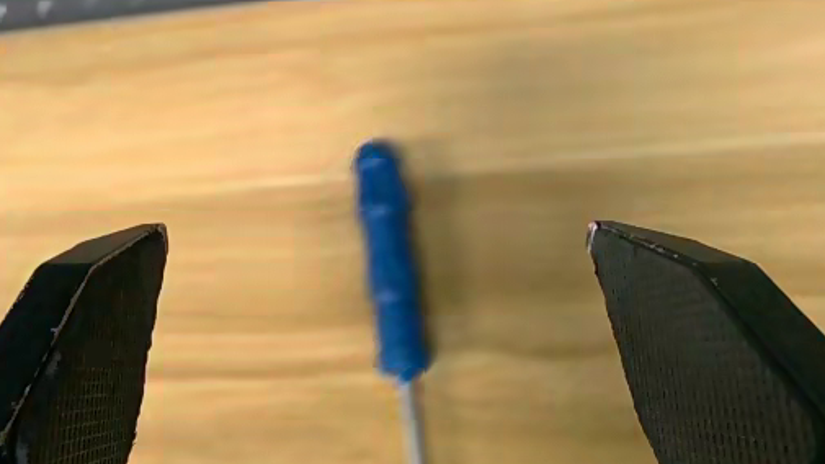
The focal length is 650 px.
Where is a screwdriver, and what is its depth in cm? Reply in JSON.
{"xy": [383, 205], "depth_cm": 23.8}
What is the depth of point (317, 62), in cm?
28.9
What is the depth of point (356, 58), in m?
0.286
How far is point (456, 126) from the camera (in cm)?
26.1
